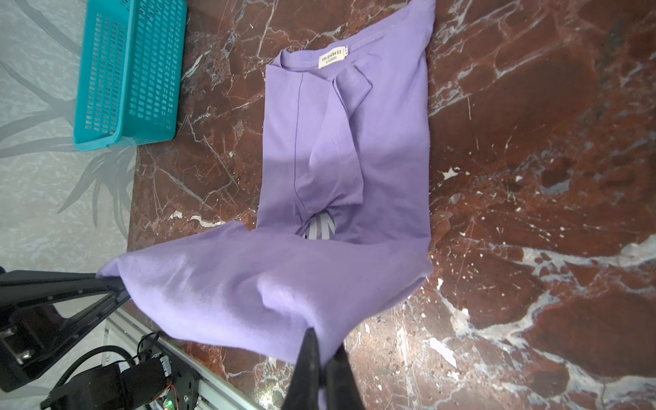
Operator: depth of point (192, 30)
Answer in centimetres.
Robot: 48.1 centimetres.
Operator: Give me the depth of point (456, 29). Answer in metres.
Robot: 0.229 metres.
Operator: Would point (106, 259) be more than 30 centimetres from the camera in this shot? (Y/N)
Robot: Y.
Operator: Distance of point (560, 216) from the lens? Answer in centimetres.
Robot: 18.3 centimetres.
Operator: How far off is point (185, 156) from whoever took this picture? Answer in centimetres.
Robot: 46.7 centimetres.
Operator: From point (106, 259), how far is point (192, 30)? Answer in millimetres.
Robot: 576 millimetres.
